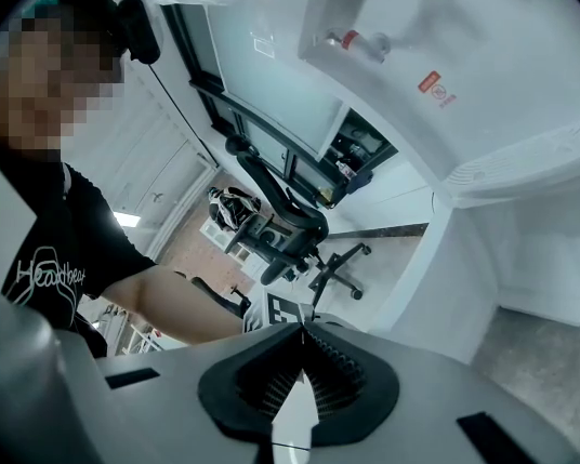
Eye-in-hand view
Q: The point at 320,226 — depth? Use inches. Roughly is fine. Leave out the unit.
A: 39
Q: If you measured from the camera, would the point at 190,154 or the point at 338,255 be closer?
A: point at 338,255
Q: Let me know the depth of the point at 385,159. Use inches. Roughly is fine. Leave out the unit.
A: 36
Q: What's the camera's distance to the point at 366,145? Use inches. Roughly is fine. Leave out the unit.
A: 45
